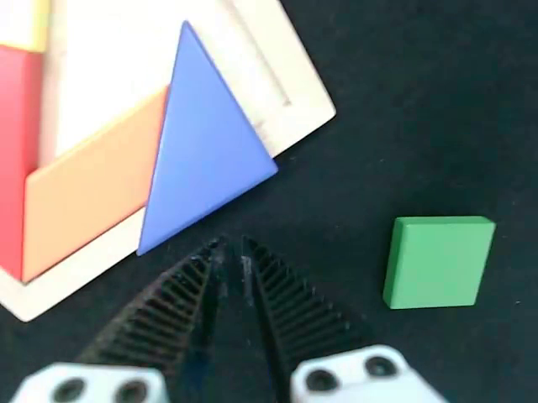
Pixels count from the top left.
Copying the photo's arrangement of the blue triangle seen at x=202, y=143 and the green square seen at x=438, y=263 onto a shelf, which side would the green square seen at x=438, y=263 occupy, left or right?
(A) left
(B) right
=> (B)
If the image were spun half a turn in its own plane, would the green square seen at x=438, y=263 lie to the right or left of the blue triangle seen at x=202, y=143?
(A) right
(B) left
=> (B)
